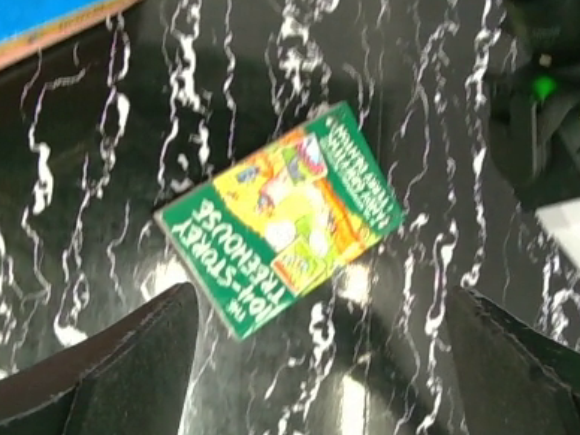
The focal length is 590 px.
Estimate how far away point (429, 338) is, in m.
0.610
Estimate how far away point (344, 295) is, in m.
0.568
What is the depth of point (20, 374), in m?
0.088
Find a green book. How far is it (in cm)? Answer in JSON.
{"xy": [271, 227], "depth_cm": 51.1}
